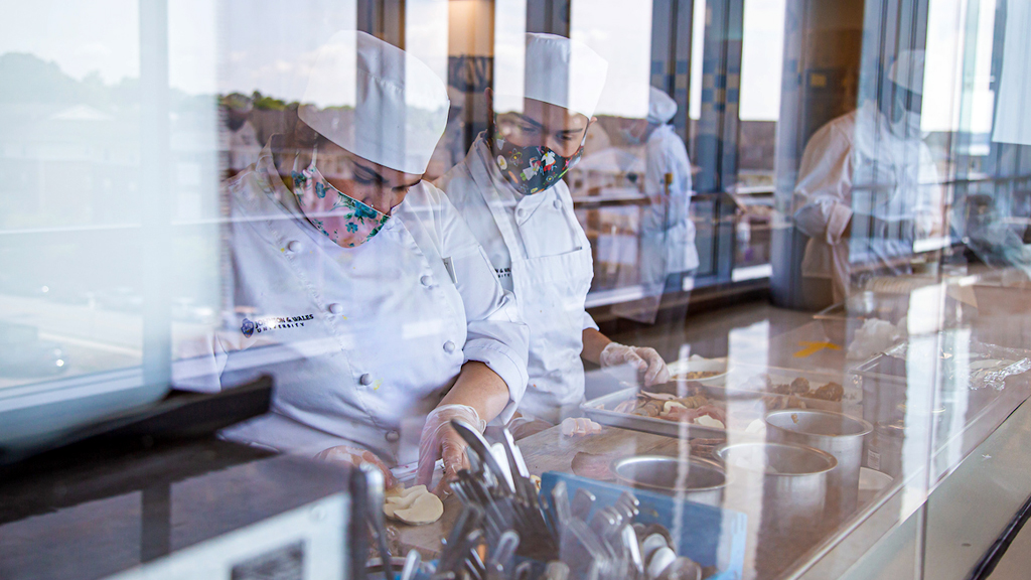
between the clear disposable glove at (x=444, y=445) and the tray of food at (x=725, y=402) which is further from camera The tray of food.
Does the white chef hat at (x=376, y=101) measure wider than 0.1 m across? Yes.
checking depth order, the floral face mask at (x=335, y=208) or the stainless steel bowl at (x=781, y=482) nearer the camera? The stainless steel bowl.
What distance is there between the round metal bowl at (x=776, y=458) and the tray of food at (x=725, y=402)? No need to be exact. About 0.4 m.
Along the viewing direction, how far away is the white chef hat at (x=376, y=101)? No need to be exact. About 1.9 m.
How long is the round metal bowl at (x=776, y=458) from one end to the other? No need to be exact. About 0.2 m.
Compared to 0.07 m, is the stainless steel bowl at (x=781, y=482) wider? Yes.
